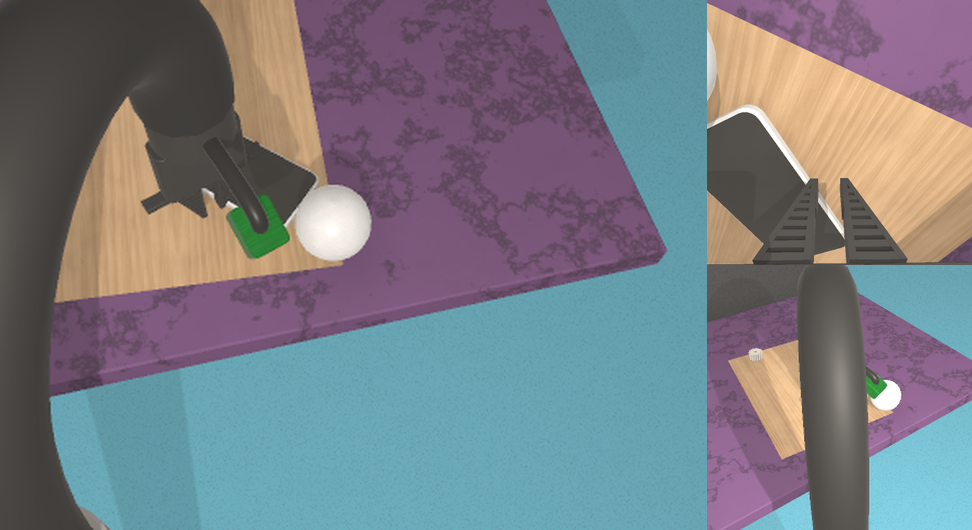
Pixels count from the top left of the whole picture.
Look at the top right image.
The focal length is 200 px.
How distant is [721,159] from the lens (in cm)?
12.3

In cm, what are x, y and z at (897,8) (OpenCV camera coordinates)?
(2.8, -5.9, 9.4)

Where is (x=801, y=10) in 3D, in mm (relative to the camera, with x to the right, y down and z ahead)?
(-18, -58, 93)

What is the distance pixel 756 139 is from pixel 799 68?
0.163 ft

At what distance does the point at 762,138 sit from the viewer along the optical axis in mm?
116

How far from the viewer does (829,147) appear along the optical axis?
0.429 feet

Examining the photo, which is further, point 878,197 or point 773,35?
point 878,197

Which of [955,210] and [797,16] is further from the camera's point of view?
[955,210]

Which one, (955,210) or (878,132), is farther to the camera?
(955,210)

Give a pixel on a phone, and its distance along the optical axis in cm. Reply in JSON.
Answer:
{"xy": [752, 173], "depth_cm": 12.9}

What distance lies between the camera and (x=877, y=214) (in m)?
0.165

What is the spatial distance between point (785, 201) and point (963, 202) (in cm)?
13.9

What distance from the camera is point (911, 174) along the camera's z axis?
0.474ft

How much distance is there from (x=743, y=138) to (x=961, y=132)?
0.446 feet

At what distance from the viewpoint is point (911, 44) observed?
0.102 meters

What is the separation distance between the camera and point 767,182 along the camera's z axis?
133 millimetres

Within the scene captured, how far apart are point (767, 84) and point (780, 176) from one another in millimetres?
61

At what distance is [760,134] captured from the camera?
4.51 inches
